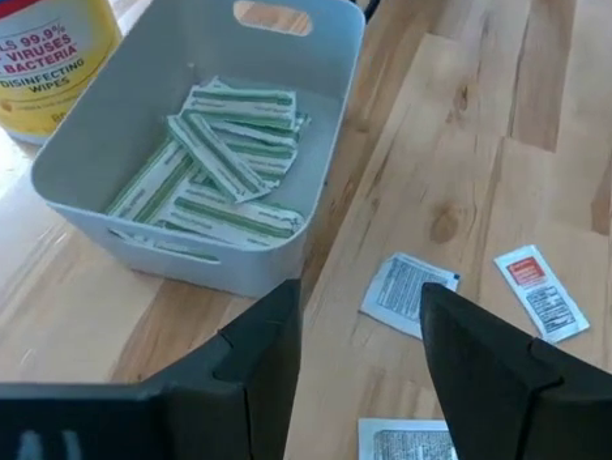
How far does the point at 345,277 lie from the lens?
0.268 meters

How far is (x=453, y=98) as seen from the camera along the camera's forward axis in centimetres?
34.9

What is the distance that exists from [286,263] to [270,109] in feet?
0.507

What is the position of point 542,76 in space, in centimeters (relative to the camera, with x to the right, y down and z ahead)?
(21.1, -13.7, 36.4)

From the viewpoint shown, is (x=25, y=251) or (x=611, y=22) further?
(x=611, y=22)

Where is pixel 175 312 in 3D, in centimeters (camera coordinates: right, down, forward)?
(-7.8, 5.0, 25.7)

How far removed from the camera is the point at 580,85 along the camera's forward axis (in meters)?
0.360

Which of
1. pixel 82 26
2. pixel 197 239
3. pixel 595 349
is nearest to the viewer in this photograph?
pixel 197 239

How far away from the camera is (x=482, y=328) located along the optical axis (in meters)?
0.077

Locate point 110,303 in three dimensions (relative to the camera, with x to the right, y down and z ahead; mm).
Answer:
(-117, 44, 260)

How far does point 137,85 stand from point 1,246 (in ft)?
0.443

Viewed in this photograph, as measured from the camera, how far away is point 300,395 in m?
0.233

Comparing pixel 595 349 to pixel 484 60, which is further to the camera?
pixel 484 60

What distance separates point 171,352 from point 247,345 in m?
0.194

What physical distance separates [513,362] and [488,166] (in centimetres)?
27.8

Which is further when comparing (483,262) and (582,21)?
(582,21)

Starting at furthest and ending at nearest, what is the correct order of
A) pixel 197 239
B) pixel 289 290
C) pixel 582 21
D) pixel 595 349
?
pixel 582 21 > pixel 595 349 > pixel 197 239 > pixel 289 290

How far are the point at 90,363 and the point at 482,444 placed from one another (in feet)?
0.754

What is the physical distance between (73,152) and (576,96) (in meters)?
0.386

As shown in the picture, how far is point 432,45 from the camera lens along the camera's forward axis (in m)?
0.384

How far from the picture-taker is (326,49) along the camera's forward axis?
1.012ft

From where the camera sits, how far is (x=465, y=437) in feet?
0.262

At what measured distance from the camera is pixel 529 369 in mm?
62
